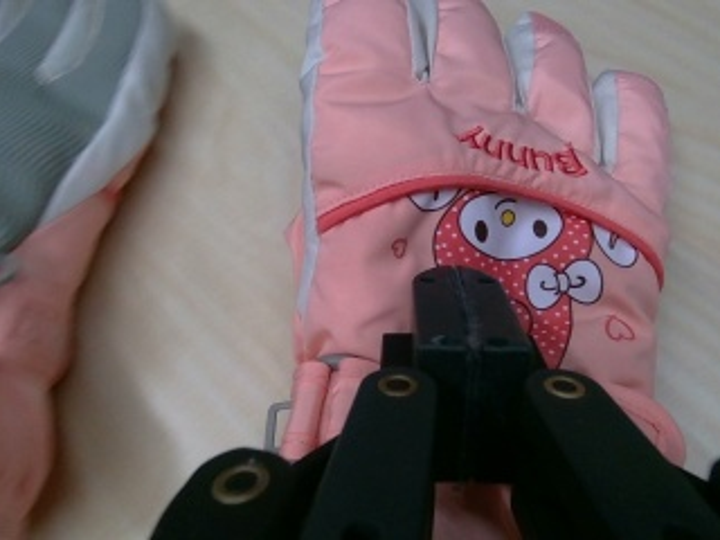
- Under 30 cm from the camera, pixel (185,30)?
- Yes
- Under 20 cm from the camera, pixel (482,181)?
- Yes
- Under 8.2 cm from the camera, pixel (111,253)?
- No
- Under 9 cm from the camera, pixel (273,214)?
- No
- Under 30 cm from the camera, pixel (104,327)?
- Yes
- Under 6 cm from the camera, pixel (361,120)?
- No
